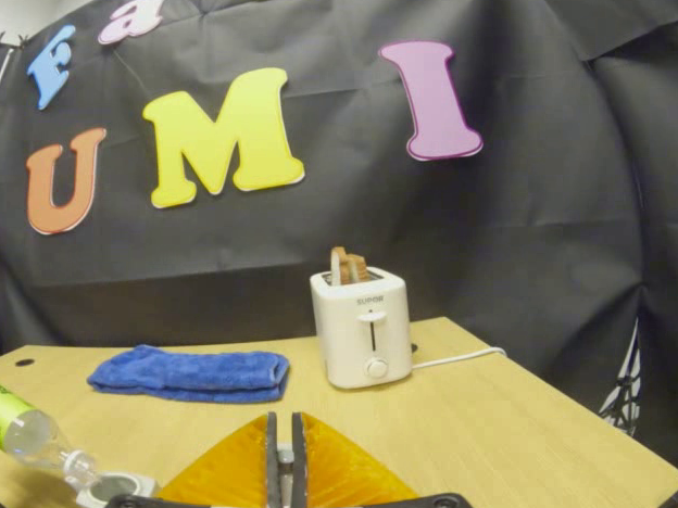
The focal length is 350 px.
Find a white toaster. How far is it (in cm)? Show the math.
Location: (359, 308)
Edges: (316, 333), (409, 321)
Apparent size = sqrt((409 - 316)^2 + (333 - 321)^2) = 94 px
Real size ≈ 12.7 cm
Depth = focal length * real size / apparent size = 350 * 12.7 / 94 = 47.3 cm
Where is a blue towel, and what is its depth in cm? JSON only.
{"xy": [147, 370], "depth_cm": 51.4}
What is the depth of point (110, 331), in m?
0.748
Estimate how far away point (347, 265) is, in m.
0.534
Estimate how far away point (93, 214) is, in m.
0.756
